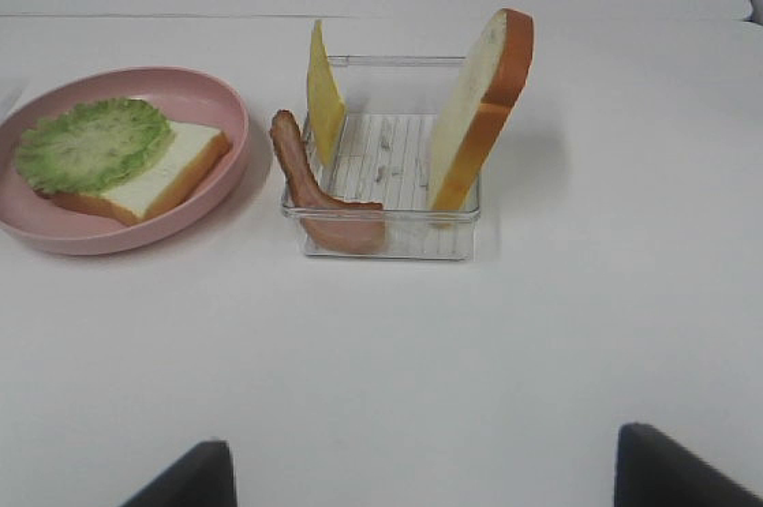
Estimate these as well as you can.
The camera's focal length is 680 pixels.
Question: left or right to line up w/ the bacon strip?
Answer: left

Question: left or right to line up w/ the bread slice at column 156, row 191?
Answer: left

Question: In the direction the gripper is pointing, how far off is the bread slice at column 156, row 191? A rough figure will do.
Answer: 15 in

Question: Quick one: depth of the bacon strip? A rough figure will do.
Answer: 18 in

